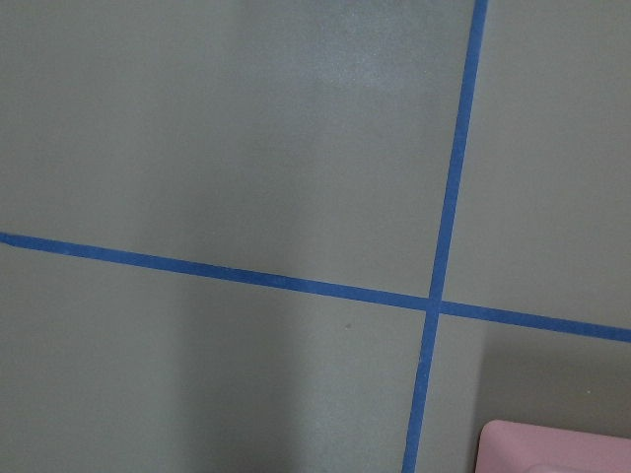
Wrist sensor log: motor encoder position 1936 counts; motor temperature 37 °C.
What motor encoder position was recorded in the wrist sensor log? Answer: 1936 counts
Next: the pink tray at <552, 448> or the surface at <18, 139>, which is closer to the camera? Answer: the pink tray at <552, 448>
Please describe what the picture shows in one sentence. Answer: The picture shows a plain grey surface marked with two intersecting blue lines, and part of a pink object with a rounded corner is visible in the bottom right corner.
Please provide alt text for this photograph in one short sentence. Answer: A grey surface is crossed by two blue lines, with a pink object at the lower right.
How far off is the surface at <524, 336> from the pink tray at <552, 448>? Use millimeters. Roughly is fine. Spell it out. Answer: eighty-two millimetres
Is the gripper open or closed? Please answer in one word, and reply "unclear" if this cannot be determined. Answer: Unclear
